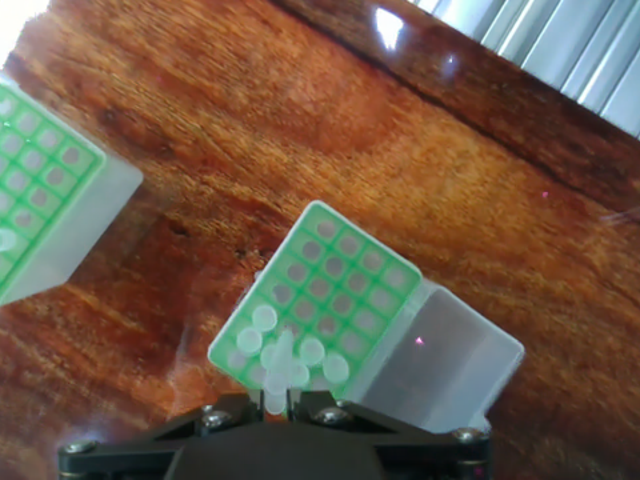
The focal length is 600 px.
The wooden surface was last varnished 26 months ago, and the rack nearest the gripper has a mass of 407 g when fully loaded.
Measured from the camera, is the wooden table @ (x=254, y=120) farther than the grey-sided holder @ (x=336, y=288)? Answer yes or no.
=> Yes.
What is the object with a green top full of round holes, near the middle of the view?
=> A rack for small tubes or pipette tips
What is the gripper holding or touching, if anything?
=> It seems to be holding a small, translucent plastic tube or tip between its jaws.
How far does the camera sit from the point at (x=298, y=107)? Give it in mm.
=> 513 mm.
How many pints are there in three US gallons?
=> There are 24 US pints in three US gallons.
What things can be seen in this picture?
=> Two green-topped racks, small translucent plastic pieces, a wooden surface, a ridged silvery object and a black gripper
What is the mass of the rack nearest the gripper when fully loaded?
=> 407 g
Is the point at (x=522, y=371) located more distant from the camera compared to the point at (x=334, y=375)? Answer yes or no.
=> Yes.
